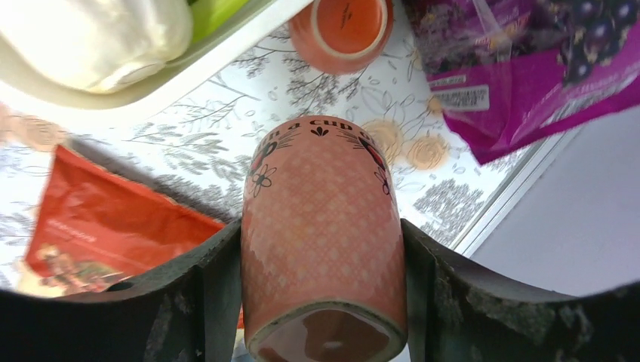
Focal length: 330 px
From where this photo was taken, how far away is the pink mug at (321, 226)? In camera coordinates, the pink mug at (321, 226) has a depth of 10.0 centimeters.
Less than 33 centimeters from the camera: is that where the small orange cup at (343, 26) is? Yes
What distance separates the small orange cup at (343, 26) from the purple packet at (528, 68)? Going straight from the small orange cup at (343, 26) to the purple packet at (528, 68) covers 9.2 centimeters.
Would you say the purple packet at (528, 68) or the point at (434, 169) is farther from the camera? Checking the purple packet at (528, 68) against the point at (434, 169), the farther from the camera turns out to be the point at (434, 169).
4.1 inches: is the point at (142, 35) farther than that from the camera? Yes
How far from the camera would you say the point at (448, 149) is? The point at (448, 149) sits 25.4 centimeters from the camera.
